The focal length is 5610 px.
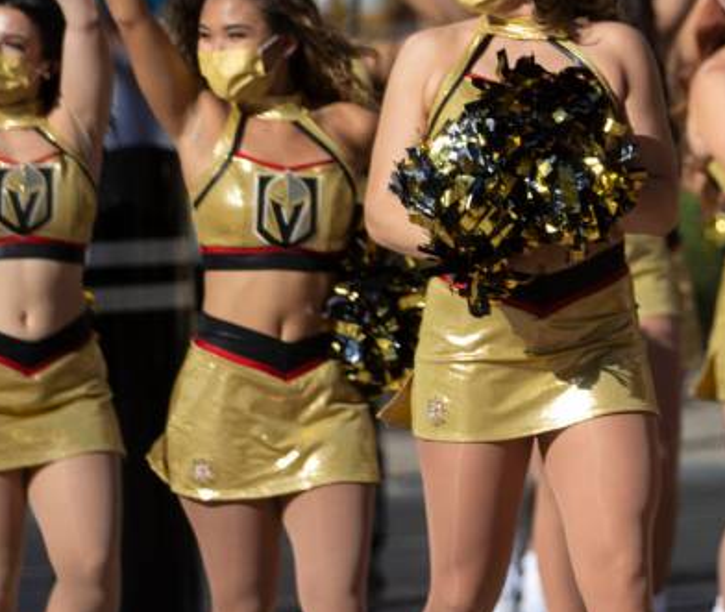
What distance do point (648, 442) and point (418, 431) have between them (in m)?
0.55

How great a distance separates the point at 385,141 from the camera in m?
11.6

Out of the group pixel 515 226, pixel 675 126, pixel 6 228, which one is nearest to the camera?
pixel 515 226

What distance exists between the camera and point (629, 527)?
433 inches

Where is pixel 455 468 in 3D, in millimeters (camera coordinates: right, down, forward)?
(188, 327, 11288)

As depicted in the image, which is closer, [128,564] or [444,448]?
[444,448]

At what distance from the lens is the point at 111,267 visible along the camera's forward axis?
15610mm

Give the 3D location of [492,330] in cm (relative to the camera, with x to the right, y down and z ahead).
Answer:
(26, 5, 1128)

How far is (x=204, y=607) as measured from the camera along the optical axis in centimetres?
1832

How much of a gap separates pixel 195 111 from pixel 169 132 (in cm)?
15

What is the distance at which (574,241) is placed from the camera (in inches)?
427

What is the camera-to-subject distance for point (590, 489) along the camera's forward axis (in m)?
11.0

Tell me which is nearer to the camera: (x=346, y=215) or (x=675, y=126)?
(x=346, y=215)

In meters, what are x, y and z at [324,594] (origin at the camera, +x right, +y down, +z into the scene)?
(-0.08, 0.61, 11.90)

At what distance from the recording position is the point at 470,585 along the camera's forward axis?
11.3 meters

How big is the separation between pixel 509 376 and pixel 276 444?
3.30ft

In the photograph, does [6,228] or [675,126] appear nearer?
[6,228]

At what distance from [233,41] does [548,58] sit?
1193mm

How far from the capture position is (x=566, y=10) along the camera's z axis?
11586mm

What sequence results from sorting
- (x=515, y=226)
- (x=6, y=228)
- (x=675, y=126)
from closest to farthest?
(x=515, y=226), (x=6, y=228), (x=675, y=126)

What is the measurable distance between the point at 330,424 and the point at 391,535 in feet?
32.8

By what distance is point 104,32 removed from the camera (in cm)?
1322

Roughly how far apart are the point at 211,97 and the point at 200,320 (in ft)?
1.68
